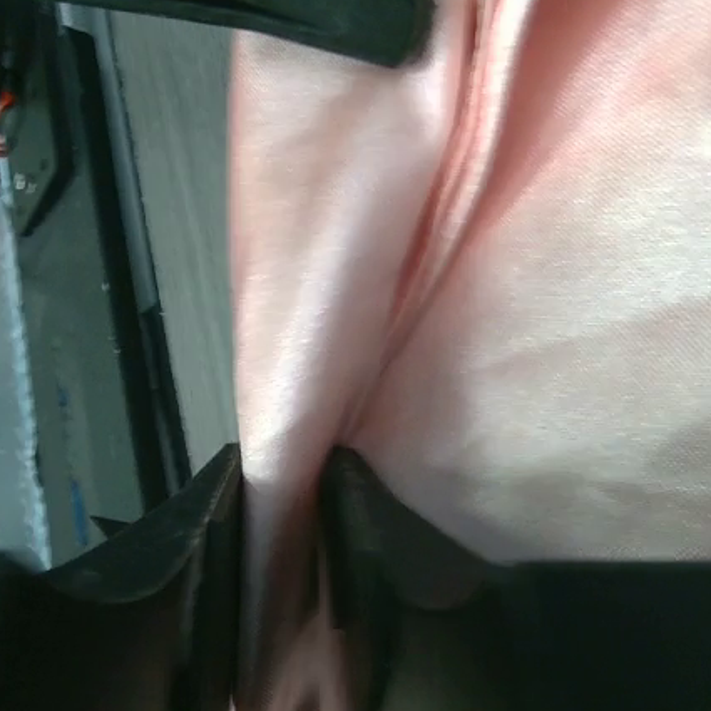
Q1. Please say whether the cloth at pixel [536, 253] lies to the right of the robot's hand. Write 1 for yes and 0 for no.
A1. 1

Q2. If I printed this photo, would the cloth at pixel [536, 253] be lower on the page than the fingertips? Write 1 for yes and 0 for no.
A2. 0

